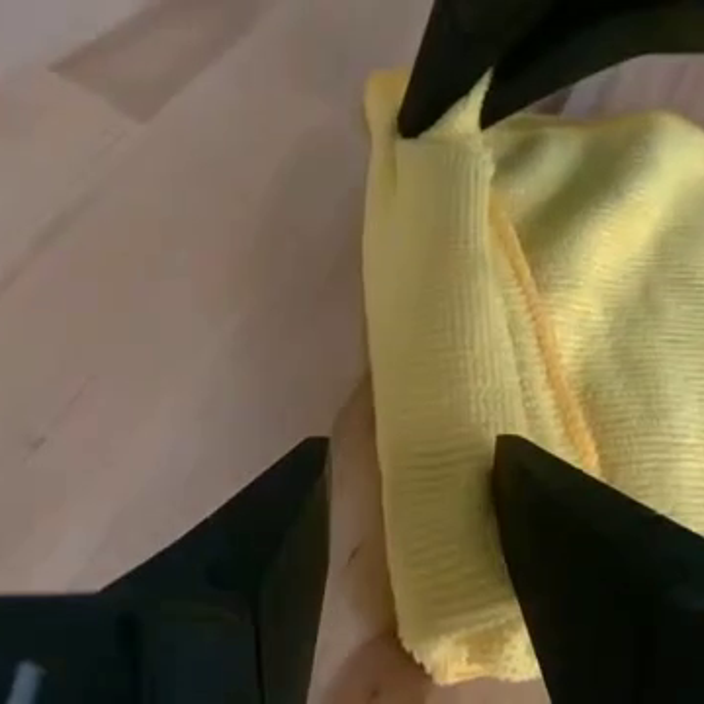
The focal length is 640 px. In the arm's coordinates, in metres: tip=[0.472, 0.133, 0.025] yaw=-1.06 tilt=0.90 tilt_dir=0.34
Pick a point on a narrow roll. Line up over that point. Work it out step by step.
Narrow roll: at (431, 392)
Where the gripper would land: (399, 485)
Gap right in the image ≈ 0.006 m
Gap up in the image ≈ 0.019 m
Image right, in the arm's axes = (cos(yaw), sin(yaw)) = (cos(-1.06), sin(-1.06)) = (0.489, -0.872)
Image up, in the arm's axes = (-sin(yaw), cos(yaw)) = (0.872, 0.489)
Move = gap right × image right + gap up × image up = 0.006 × (0.489, -0.872) + 0.019 × (0.872, 0.489) = (0.020, 0.004) m
New position = tip + move = (0.472, 0.133) + (0.020, 0.004) = (0.492, 0.137) m
Distance to move = √(0.020² + 0.004²) = 0.02040 m
Lined up to begin with (within 0.02 m)? 0.02040 ≥ 0.02, so no
